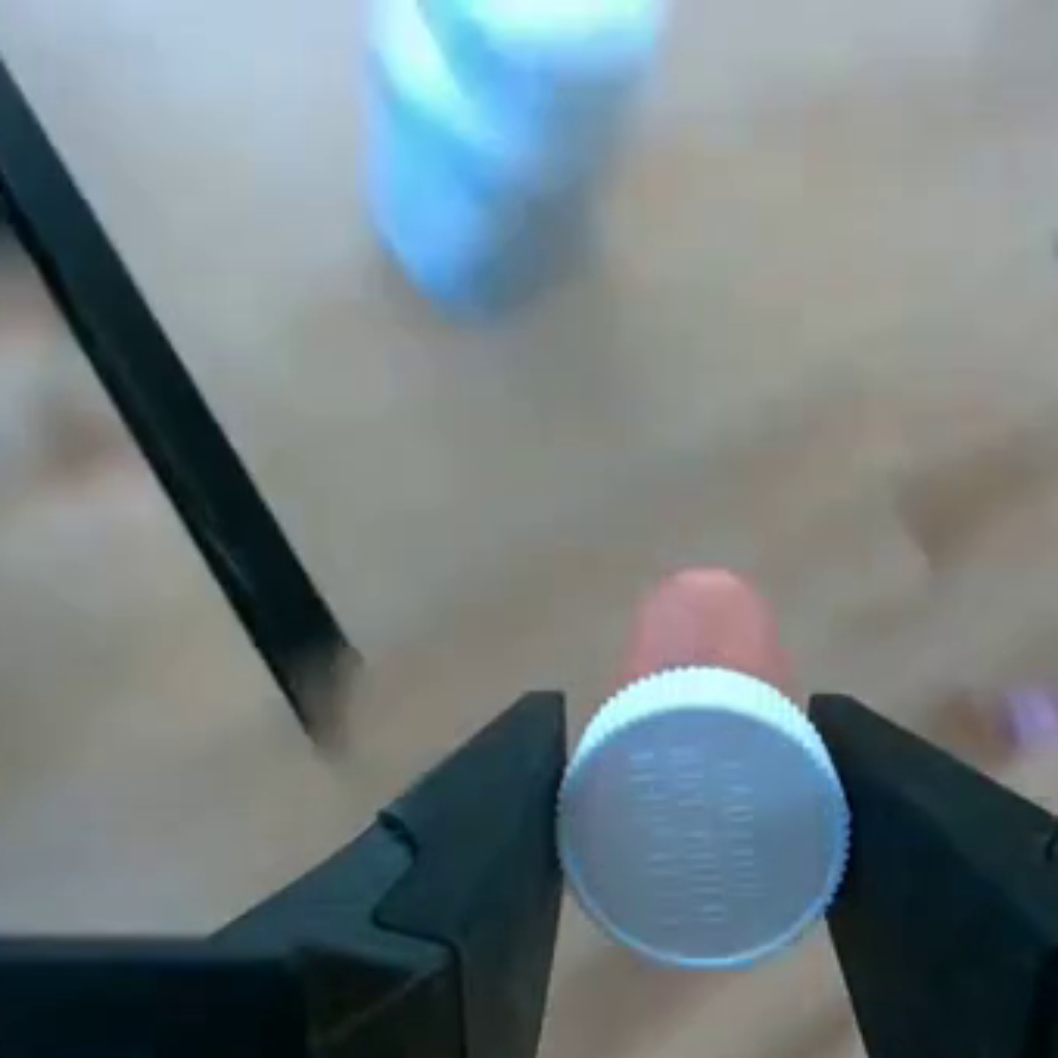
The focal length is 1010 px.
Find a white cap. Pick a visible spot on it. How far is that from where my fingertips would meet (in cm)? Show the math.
Where the fingertips would meet: at (703, 745), depth ~ 11.0 cm
White cap: at (698, 823), depth ~ 8.8 cm
Forward = object depth - fingertip depth = 8.8 - 11.0 = -2.2 cm
Right of the fingertips ~ -0.2 cm
Down from the fingertips ~ 0.3 cm
Total distance = sqrt(forward**2 + right**2 + down**2) = sqrt((-2.2)**2 + (-0.2)**2 + 0.3**2) = 2.2 cm
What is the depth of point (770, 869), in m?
0.088
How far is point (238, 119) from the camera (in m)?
0.235
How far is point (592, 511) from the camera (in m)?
0.392
